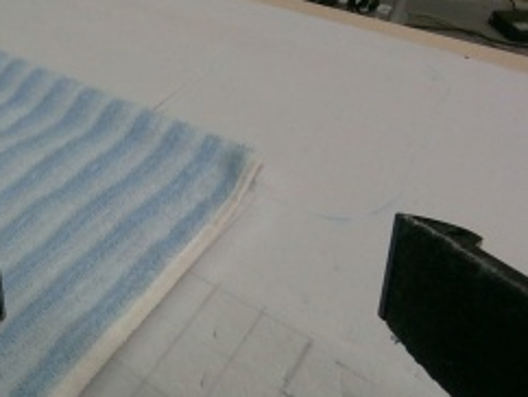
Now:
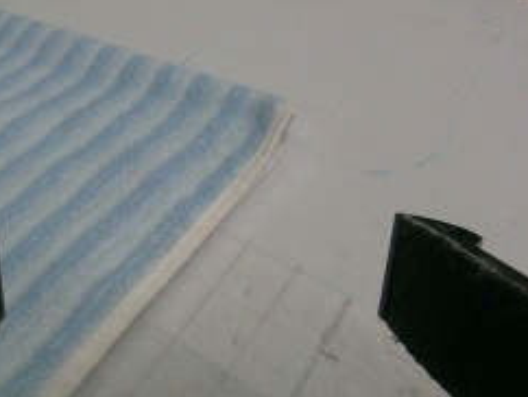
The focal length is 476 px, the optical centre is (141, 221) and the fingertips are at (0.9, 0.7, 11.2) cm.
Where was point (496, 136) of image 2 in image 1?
[445, 187]
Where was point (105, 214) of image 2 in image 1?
[82, 256]
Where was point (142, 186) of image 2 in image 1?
[118, 229]
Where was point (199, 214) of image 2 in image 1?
[172, 258]
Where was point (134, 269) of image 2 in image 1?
[108, 311]
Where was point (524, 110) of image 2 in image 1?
[471, 163]
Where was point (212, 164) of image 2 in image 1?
[186, 209]
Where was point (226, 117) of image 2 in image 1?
[200, 164]
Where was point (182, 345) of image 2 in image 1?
[152, 386]
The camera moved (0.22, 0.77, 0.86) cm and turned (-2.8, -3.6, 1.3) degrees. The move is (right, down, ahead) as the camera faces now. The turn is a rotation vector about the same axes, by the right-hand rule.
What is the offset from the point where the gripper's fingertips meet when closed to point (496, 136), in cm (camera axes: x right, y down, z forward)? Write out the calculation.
In image 1: (445, 187)
Lens distortion: small, but the point shifts too little to triangulate reliably
Depth by eye ≈ 20.6 cm
Right of the camera = (x − centre x) × depth ÷ focal length = (496 − 141) × 20.6 ÷ 476 = 15.4 cm
Down from the camera = (y − centre y) × depth ÷ focal length = (136 − 221) × 20.6 ÷ 476 = -3.7 cm
Offset = (right, down, depth) − fingertips = (15.4, -3.7, 20.6) − (0.9, 0.7, 11.2) = (14.5, -4.4, 9.4) cm
Is that point where the fingertips would close? no
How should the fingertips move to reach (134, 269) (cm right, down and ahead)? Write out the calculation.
In image 1: (108, 311)
Lens distortion: small
With the camera's turn undone = (108, 311) rotated by (2.8, 3.6, -1.3) degrees = (140, 287)
Parallax in y = 287 − 269 = 18 px
Pixels from centre = 287 − 221 = 66 px
Depth = (focal length × move down − pixels from centre × move ahead) ÷ parallax = (476 × 0.77 − 66 × 0.86) ÷ 18 = (366.52 − 56.76) ÷ 18 = 309.76 ÷ 18 = 17.2 cm
Right of the camera = (x − centre x) × depth ÷ focal length = (134 − 141) × 17.2 ÷ 476 = -0.3 cm
Down from the camera = (y − centre y) × depth ÷ focal length = (269 − 221) × 17.2 ÷ 476 = 1.7 cm
Offset = (right, down, depth) − fingertips = (-0.3, 1.7, 17.2) − (0.9, 0.7, 11.2) = (-1.2, 1.0, 6.0) cm
Is that point where the fingertips would close? no
